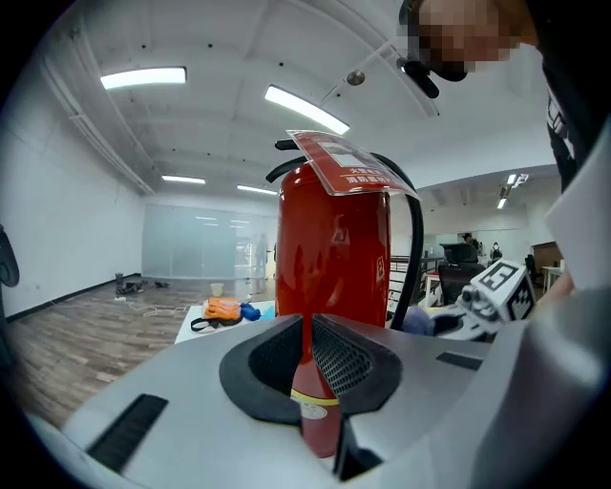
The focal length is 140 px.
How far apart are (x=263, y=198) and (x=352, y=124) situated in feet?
12.971

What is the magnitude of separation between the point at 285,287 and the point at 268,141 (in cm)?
405.4

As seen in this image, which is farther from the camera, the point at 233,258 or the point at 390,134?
the point at 233,258

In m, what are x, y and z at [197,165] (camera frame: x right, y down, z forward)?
(-3.382, -2.427, 3.520)

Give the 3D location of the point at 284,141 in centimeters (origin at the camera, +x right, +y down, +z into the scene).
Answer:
(-3.4, -16.1, 19.9)

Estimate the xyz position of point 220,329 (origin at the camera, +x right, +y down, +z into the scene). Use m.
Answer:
(-0.343, 0.342, 0.474)

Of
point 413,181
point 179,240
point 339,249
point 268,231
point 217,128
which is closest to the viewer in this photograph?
point 339,249

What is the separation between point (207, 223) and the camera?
419.1 centimetres

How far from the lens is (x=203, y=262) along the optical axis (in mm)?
4049

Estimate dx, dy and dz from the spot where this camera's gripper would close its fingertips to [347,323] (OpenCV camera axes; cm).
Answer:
(1.9, -0.1, -2.3)

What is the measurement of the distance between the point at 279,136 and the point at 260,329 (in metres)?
3.921

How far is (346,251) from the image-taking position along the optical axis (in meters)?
0.126

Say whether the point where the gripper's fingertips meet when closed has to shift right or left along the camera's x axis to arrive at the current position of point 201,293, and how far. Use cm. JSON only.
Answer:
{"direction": "left", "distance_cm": 245.3}

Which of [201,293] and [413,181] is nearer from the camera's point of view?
[413,181]

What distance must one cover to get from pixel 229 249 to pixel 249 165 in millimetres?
2800

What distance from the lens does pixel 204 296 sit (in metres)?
2.721

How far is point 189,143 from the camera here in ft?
8.861

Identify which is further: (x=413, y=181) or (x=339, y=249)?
(x=413, y=181)

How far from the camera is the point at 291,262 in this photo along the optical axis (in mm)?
136

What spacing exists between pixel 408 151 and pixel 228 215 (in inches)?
207.63

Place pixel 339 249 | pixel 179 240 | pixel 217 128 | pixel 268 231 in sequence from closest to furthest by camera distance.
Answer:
pixel 339 249, pixel 217 128, pixel 179 240, pixel 268 231

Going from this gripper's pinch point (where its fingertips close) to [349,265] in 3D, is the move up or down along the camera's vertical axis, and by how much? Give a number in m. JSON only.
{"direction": "up", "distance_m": 0.034}

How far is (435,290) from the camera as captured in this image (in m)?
2.462

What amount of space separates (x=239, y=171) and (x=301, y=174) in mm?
5137

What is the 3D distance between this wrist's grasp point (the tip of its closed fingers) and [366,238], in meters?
0.077

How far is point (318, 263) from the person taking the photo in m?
0.128

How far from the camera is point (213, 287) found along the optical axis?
2.842m
